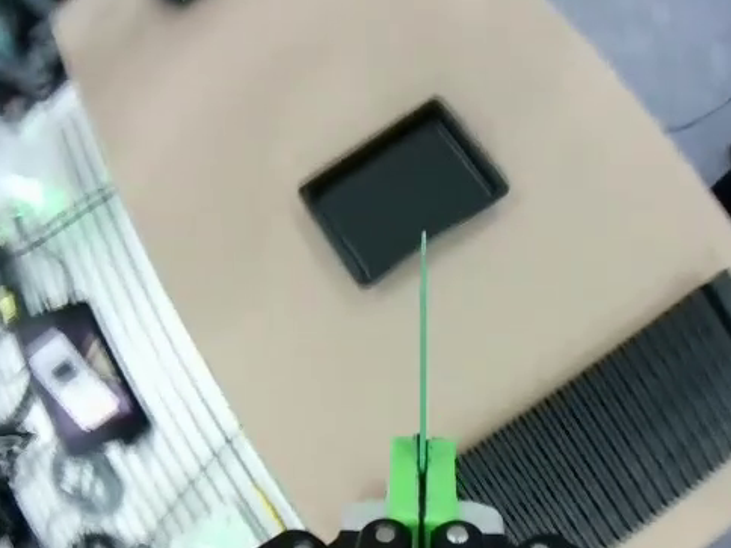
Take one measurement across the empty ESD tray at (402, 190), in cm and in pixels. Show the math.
True size ≈ 12.8 cm
Edges: (370, 141), (433, 236)
Size in the image = √((433 - 370)² + (236 - 141)²) = 114 px
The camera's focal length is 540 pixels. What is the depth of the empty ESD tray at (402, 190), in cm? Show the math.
Depth = focal length · true size / size in the image = 540 · 12.8 / 114 = 60.6 cm
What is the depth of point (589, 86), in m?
0.581
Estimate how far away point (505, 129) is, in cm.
58.8
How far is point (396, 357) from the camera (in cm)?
58.0
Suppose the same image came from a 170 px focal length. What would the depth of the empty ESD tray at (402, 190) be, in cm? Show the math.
Depth = focal length · true size / size in the image = 170 · 12.8 / 114 = 19.1 cm
